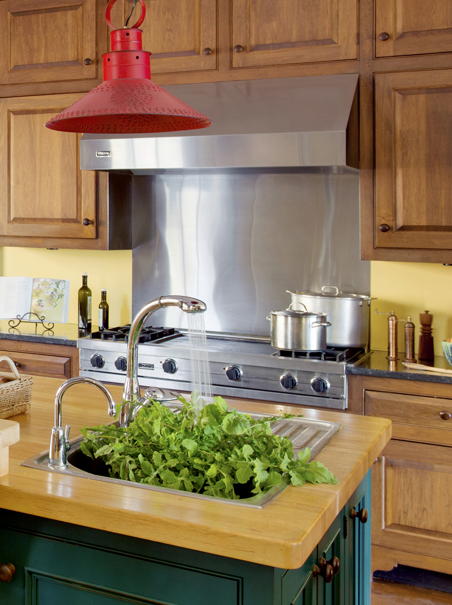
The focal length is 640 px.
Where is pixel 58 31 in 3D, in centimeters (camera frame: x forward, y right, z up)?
(341, -90, 145)

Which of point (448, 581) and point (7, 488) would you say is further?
point (448, 581)

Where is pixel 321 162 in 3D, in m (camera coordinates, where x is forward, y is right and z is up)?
(2.71, 0.41, 0.60)

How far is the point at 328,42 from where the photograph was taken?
2896 millimetres

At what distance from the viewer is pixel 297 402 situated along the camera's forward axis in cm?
281

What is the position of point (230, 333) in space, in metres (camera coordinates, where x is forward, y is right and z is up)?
(3.50, 0.02, -0.17)

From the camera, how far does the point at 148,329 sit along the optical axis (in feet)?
11.4

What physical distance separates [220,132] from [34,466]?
1857 mm

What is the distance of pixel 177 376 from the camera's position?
306 centimetres

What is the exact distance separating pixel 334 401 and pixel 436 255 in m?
0.77

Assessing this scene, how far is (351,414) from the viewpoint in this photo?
6.27 ft

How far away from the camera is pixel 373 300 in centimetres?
323

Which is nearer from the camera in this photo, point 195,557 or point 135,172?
point 195,557

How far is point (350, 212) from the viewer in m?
3.22

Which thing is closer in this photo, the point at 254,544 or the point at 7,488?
the point at 254,544

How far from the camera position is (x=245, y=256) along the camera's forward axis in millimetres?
3453

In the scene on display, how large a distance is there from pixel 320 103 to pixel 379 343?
1214 mm

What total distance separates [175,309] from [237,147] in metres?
1.14

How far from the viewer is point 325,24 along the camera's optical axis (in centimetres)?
288

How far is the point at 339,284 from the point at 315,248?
0.73 feet

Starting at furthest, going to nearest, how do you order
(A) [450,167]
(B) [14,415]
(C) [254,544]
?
(A) [450,167]
(B) [14,415]
(C) [254,544]

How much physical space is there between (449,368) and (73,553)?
6.24 ft

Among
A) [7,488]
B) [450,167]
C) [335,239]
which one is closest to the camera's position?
[7,488]
